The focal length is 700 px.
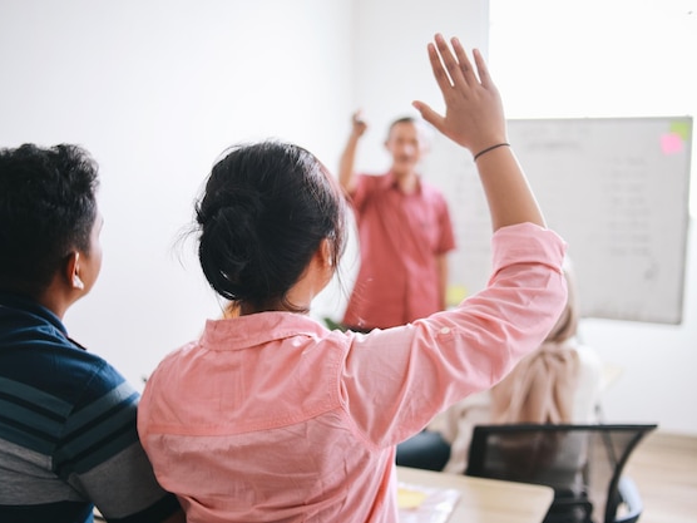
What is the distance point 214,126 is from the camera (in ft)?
8.65

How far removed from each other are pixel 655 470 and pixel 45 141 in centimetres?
296

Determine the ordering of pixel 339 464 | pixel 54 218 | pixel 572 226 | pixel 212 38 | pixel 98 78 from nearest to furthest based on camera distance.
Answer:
pixel 339 464, pixel 54 218, pixel 98 78, pixel 212 38, pixel 572 226

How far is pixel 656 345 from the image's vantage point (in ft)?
11.4

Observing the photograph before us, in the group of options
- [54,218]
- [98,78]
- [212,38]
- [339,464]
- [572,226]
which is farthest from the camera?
[572,226]

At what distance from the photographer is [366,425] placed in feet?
2.32

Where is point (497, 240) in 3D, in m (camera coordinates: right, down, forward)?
(0.17, -0.02, 0.78)

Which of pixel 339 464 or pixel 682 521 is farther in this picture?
pixel 682 521

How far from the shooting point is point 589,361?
1.80m

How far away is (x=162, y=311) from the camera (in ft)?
7.97

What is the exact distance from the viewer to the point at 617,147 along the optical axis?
3.28 m

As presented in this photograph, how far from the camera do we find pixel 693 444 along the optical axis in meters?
3.48

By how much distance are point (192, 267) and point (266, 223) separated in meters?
1.88

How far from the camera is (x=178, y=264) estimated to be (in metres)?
2.46

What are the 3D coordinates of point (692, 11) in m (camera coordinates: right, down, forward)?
(1.34, -0.97, 2.71)

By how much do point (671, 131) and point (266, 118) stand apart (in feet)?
5.99

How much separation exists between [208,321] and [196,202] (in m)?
0.15

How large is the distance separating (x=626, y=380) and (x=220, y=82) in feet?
8.11

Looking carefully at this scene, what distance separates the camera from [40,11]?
72.6 inches

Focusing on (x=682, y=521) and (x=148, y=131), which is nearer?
(x=148, y=131)

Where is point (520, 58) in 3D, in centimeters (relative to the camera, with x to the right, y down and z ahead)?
(57, -67, 229)

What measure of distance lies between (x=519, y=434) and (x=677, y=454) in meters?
2.36

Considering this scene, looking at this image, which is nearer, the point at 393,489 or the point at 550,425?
the point at 393,489
